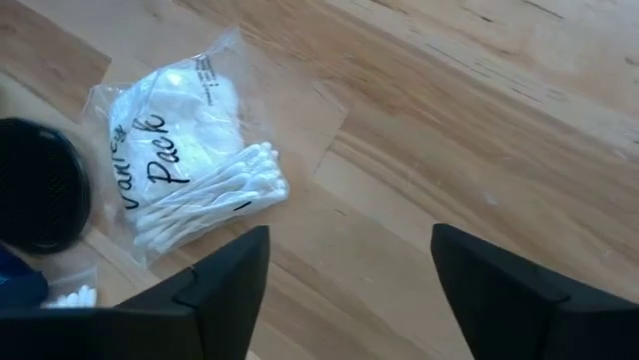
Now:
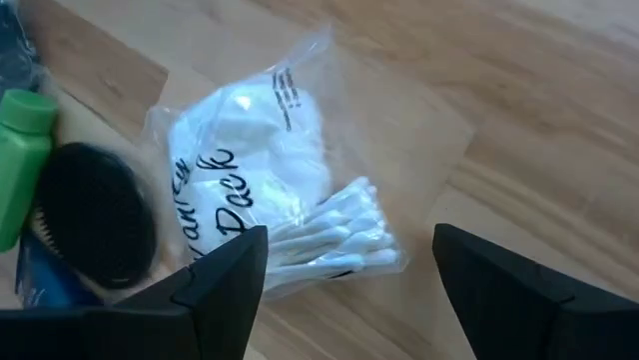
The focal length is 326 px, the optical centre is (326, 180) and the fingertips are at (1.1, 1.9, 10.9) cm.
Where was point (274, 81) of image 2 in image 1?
[197, 64]
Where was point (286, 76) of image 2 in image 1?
[206, 61]
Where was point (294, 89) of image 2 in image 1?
[212, 71]
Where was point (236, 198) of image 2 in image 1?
[166, 155]
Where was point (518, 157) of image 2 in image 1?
[375, 129]
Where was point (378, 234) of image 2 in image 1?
[273, 177]
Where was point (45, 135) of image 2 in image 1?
out of view
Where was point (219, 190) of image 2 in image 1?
[151, 148]
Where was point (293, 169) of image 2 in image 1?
[212, 134]
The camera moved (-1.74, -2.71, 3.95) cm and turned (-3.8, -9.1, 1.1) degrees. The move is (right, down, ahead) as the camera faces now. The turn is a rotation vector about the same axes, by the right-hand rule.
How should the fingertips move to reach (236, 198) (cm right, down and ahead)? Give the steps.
Same point in image 1: (166, 155)
Lens distortion: small
Corrected for the turn = (166, 155) rotated by (3.8, 9.1, -1.1) degrees = (225, 138)
Shift in y = 138 − 198 = -60 px
Pixels from centre = 138 − 180 = -42 px
Depth = (focal length × move down − pixels from centre × move ahead) / shift = (326 × (-2.71) − (-42) × 3.95) / (-60) = (-883.46 − (-165.9)) / (-60) = -717.56 / (-60) = 12.0 cm
Right of the camera = (x − centre x) × depth / focal length = (236 − 326) × 12.0 / 326 = -3.3 cm
Down from the camera = (y − centre y) × depth / focal length = (198 − 180) × 12.0 / 326 = 0.7 cm
From the fingertips = (right, down, depth) − fingertips = (-3.3, 0.7, 12.0) − (1.1, 1.9, 10.9) = (-4.4, -1.2, 1.1) cm
If I closed now, would that point be between the fingertips? maybe
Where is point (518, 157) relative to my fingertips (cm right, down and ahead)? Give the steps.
Same point in image 1: (375, 129)
Lens distortion: small
Corrected for the turn = (375, 129) rotated by (3.8, 9.1, -1.1) degrees = (429, 103)
Shift in x = 429 − 518 = -89 px
Pixels from centre = 429 − 326 = 103 px
Depth = (focal length × move right − pixels from centre × move ahead) / shift = (326 × (-1.74) − 103 × 3.95) / (-89) = (-567.24 − 406.85) / (-89) = -974.09 / (-89) = 10.9 cm
Right of the camera = (x − centre x) × depth / focal length = (518 − 326) × 10.9 / 326 = 6.4 cm
Down from the camera = (y − centre y) × depth / focal length = (157 − 180) × 10.9 / 326 = -0.8 cm
From the fingertips = (right, down, depth) − fingertips = (6.4, -0.8, 10.9) − (1.1, 1.9, 10.9) = (5.3, -2.7, 0.0) cm
If I closed now, would that point be between the fingertips? no
